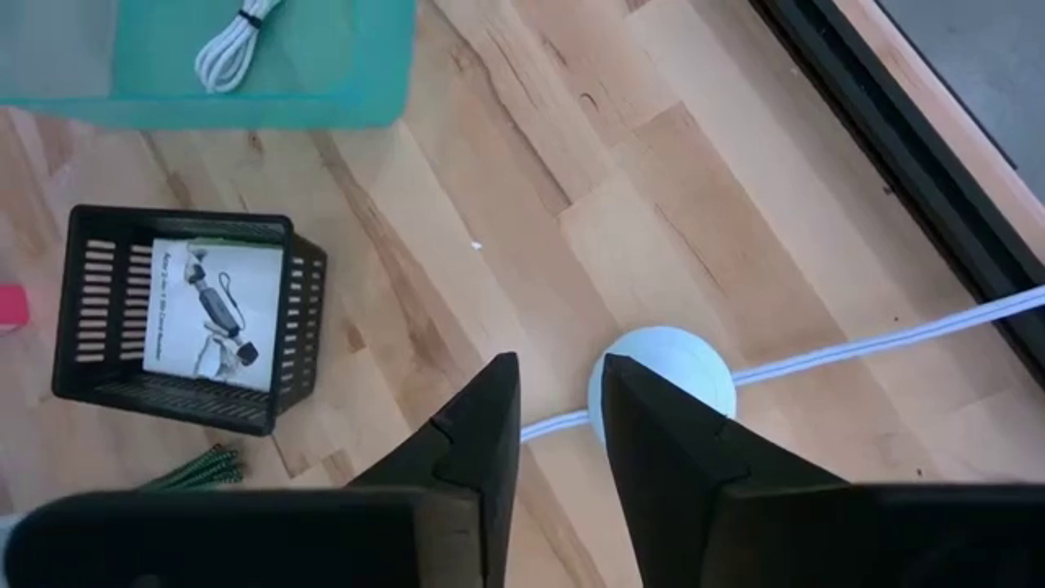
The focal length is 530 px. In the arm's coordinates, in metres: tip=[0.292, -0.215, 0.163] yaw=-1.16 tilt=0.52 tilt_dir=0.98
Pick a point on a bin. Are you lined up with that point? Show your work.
Bin: at (100, 378)
Spot straight below the gripper: (636, 352)
Offset right in the picture ≈ -0.313 m
Offset up in the picture ≈ -0.020 m
Picture right, in the arm's axes = (cos(yaw), sin(yaw)) = (cos(-1.16), sin(-1.16)) = (0.399, -0.917)
Picture up, in the arm's axes = (-sin(yaw), cos(yaw)) = (0.917, 0.399)
Move = offset right × picture right + offset up × picture up = -0.313 × (0.399, -0.917) + (-0.020) × (0.917, 0.399) = (-0.143, 0.279) m
Target = tip + move = (0.292, -0.215) + (-0.143, 0.279) = (0.149, 0.064) m
Length of the move = √((-0.143)² + 0.279²) = 0.314 m
Lined up (within 0.02 m)? 0.314 ≥ 0.02, so no
